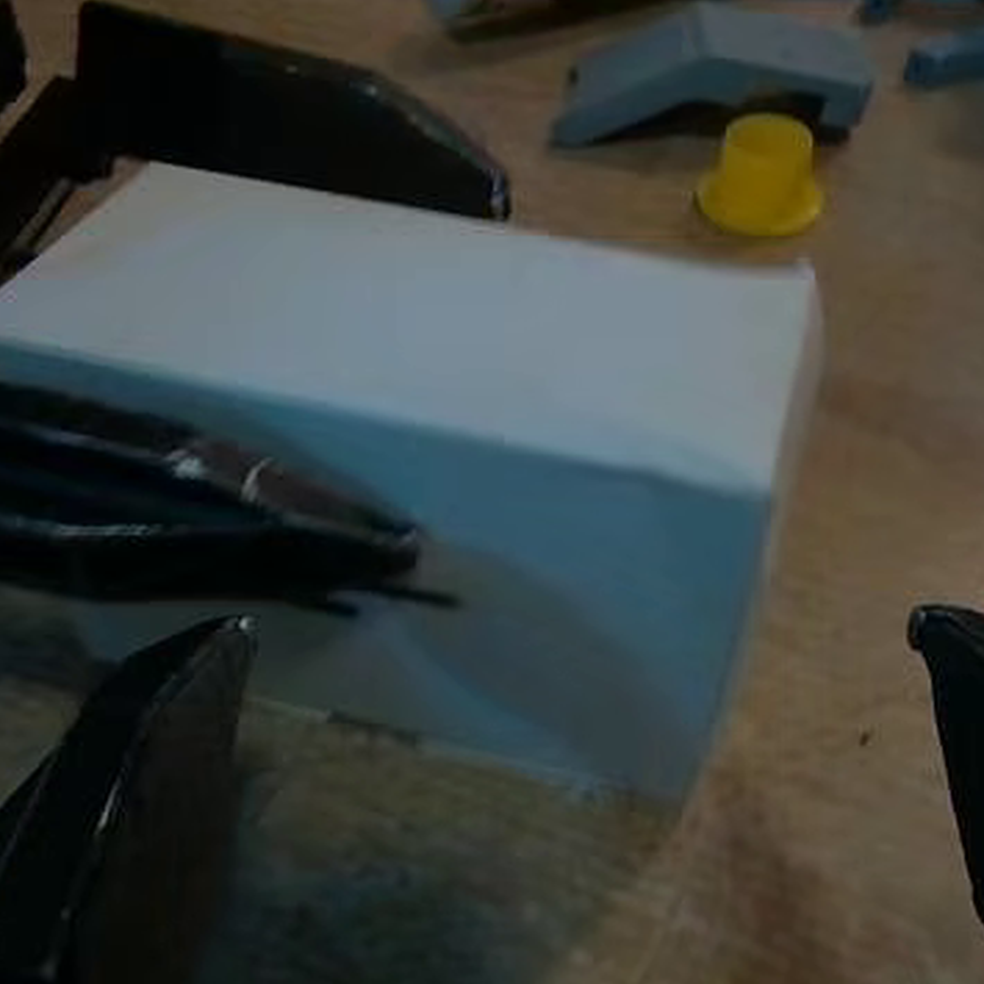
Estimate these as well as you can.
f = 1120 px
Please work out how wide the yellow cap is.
The span of the yellow cap from edge to edge is 26 mm.
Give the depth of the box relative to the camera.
The camera sees the box at a depth of 122 mm.
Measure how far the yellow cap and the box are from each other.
distance from the yellow cap to the box is roughly 155 mm
